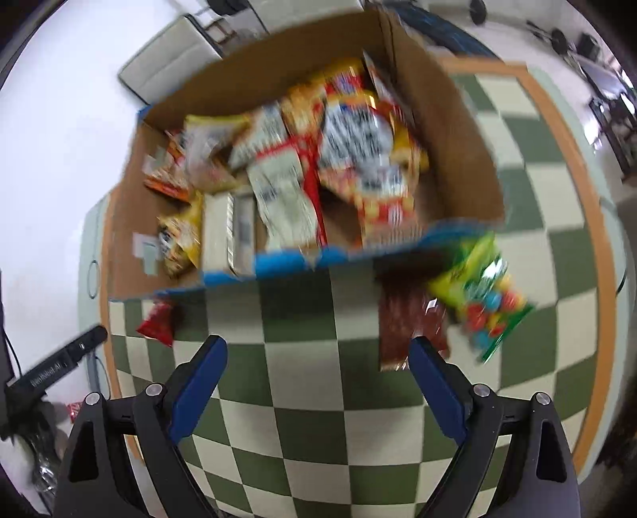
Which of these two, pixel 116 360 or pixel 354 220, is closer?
pixel 354 220

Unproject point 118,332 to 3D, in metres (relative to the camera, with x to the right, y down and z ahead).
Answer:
(-0.408, 0.130, 0.365)

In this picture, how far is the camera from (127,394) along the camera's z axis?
0.347 m

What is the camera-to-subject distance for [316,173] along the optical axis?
0.217 meters

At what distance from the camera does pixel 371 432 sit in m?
0.214

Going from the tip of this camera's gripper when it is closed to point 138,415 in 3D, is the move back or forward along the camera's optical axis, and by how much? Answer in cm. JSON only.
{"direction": "back", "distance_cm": 7.9}

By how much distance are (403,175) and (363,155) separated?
4.0cm

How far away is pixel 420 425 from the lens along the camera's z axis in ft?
0.655

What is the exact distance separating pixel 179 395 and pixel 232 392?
0.239 metres

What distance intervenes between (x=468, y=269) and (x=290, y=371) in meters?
0.208

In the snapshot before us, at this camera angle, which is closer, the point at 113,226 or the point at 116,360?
the point at 113,226

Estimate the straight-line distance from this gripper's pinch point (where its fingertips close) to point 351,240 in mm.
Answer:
126

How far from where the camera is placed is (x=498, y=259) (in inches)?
7.19

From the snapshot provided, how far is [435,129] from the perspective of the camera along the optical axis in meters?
0.175

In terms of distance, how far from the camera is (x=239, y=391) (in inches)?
10.40

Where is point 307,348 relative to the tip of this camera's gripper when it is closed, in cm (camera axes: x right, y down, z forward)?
(-1.1, 4.6, 11.6)

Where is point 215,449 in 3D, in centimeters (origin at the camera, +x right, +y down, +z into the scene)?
(-15.2, 26.9, 26.7)

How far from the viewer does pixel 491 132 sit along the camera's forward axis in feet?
0.651

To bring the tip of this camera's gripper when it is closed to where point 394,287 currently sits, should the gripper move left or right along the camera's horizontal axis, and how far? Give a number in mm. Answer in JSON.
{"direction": "right", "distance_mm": 72}

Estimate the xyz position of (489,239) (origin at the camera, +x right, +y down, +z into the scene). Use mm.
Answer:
(164, -29, 189)

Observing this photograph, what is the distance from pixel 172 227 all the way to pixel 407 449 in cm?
38.6

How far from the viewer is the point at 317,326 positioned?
246mm

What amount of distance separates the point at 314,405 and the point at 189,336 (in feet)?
0.632

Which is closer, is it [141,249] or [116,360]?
[141,249]

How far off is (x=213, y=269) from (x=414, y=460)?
313 millimetres
